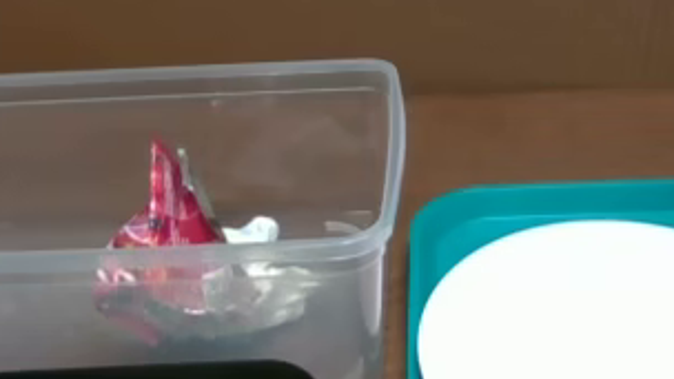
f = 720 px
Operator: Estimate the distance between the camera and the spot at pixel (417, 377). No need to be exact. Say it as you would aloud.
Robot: Thirty-one centimetres
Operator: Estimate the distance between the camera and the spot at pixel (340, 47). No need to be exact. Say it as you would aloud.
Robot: Sixty-one centimetres
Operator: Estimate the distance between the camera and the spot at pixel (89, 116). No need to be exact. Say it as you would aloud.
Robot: Forty-four centimetres
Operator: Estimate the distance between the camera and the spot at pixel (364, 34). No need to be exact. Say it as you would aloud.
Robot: Sixty centimetres
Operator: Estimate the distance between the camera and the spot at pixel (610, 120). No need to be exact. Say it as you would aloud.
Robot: Fifty-four centimetres
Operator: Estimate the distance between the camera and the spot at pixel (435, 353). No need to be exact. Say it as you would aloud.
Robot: Thirty-one centimetres
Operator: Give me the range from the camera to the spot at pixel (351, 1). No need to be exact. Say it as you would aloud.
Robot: Fifty-nine centimetres
